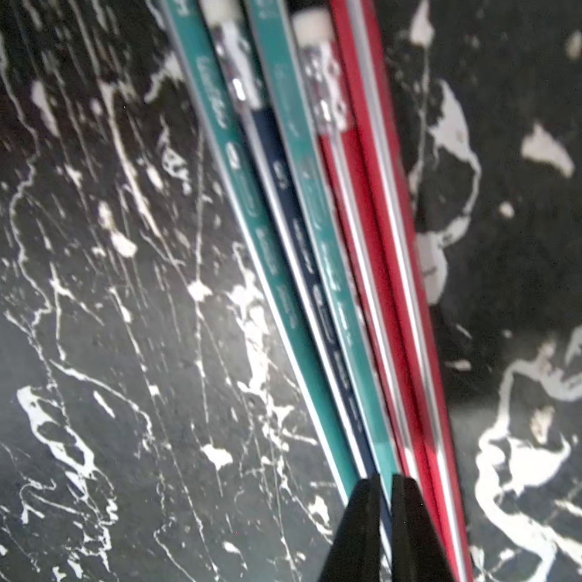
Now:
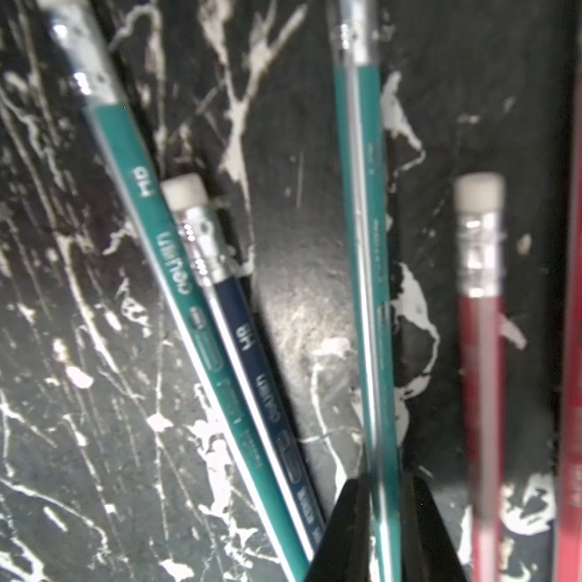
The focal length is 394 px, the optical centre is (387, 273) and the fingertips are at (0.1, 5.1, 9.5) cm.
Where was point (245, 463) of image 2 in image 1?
[283, 325]
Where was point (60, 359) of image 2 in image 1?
[106, 226]
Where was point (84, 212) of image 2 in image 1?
[125, 54]
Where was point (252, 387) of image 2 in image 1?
[290, 232]
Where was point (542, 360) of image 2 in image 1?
out of view
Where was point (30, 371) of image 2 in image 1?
[78, 241]
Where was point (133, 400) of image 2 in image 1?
[174, 266]
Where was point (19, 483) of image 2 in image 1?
[70, 367]
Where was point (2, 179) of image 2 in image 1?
[49, 25]
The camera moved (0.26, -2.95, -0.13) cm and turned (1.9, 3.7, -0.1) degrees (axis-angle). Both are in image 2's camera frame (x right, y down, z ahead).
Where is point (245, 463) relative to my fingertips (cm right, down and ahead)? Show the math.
Match in image 1: (283, 325)
Lens distortion: small
Corrected for the turn = (283, 325) rotated by (-1.9, -3.7, 0.1) degrees = (255, 339)
Parallax in y = 339 - 463 = -124 px
Pixels from centre = 339 - 273 = 66 px
Depth = (focal length * move down - pixels from centre * move ahead) / parallax = (394 * (-2.95) - 66 * (-0.13)) / (-124) = (-1162.3 - (-8.58)) / (-124) = -1153.72 / (-124) = 9.3 cm
Right of the camera ~ -3.3 cm
Down from the camera ~ 4.2 cm
From the fingertips = (right, down, depth) - fingertips = (-3.3, 4.2, 9.3) - (0.1, 5.1, 9.5) = (-3.4, -0.9, -0.2) cm
Between the fingers? maybe
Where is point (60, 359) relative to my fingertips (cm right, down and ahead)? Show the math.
Match in image 1: (106, 226)
Lens distortion: small
Corrected for the turn = (106, 226) rotated by (-1.9, -3.7, 0.1) degrees = (67, 237)
Parallax in y = 237 - 359 = -122 px
Pixels from centre = 237 - 273 = -36 px
Depth = (focal length * move down - pixels from centre * move ahead) / parallax = (394 * (-2.95) - (-36) * (-0.13)) / (-122) = (-1162.3 - 4.68) / (-122) = -1166.98 / (-122) = 9.6 cm
Right of the camera ~ -8.0 cm
Down from the camera ~ 1.9 cm
From the fingertips = (right, down, depth) - fingertips = (-8.0, 1.9, 9.6) - (0.1, 5.1, 9.5) = (-8.1, -3.2, 0.1) cm
Between the fingers? no
